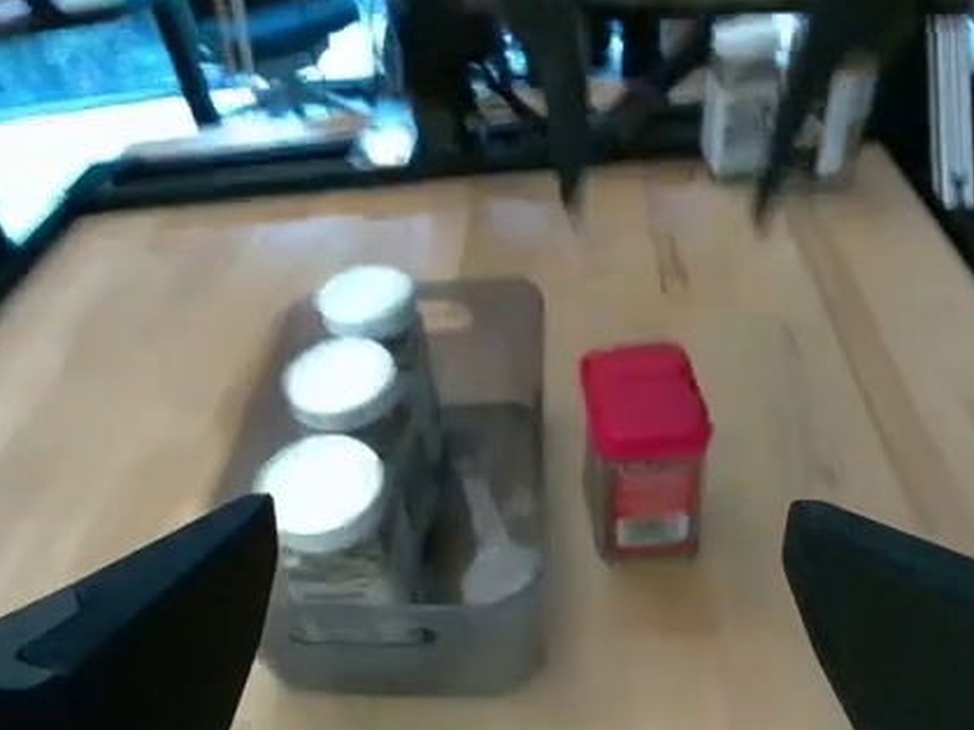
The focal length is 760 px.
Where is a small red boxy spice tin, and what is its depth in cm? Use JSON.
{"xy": [640, 391], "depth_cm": 31.3}
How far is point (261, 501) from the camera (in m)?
0.103
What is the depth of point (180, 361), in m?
0.523
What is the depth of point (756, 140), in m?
0.562
